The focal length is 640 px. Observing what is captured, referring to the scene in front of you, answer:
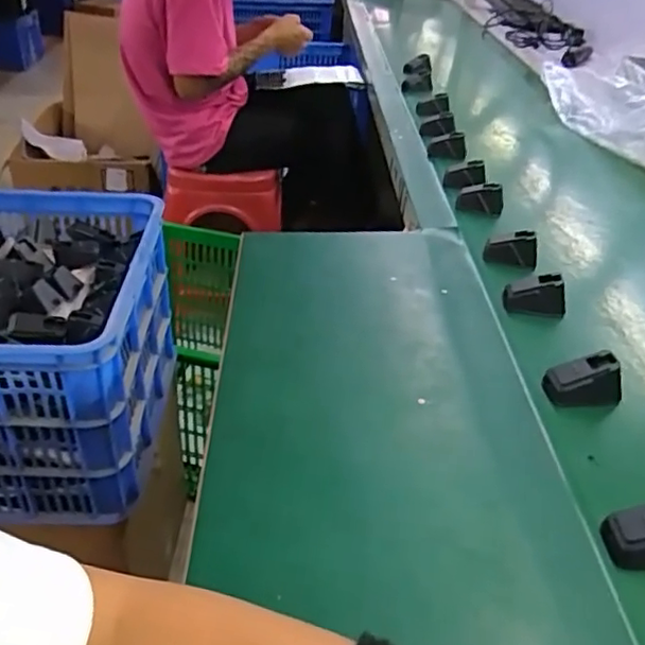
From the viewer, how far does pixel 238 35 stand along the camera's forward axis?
1.605 m

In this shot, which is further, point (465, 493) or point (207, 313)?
point (207, 313)

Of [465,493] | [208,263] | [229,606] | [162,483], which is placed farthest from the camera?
[208,263]

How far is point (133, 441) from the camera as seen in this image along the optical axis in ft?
2.814

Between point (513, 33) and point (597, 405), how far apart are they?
1.763m

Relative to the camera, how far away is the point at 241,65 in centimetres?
157.9

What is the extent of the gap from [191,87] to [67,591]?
4.646ft

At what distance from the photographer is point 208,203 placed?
1.750 m

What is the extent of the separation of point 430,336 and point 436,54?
1.651 meters

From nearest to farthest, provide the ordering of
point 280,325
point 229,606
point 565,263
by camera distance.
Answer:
point 229,606
point 280,325
point 565,263

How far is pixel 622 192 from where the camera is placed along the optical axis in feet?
3.876

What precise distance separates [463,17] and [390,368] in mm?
2330

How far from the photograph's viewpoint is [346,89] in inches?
66.00

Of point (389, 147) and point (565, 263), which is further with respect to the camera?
point (389, 147)

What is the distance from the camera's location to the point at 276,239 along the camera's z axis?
33.87 inches

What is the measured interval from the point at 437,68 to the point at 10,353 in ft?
5.755

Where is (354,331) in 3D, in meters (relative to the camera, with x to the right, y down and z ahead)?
(0.035, 0.010, 0.700)

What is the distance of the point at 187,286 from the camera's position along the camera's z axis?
1.814 metres

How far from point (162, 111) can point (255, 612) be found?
1.492 metres

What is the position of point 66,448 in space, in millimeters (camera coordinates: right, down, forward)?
(-321, 158, 804)

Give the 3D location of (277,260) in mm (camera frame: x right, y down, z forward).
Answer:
(-58, -80, 823)

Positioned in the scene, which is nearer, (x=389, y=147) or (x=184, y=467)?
(x=389, y=147)

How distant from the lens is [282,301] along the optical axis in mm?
751
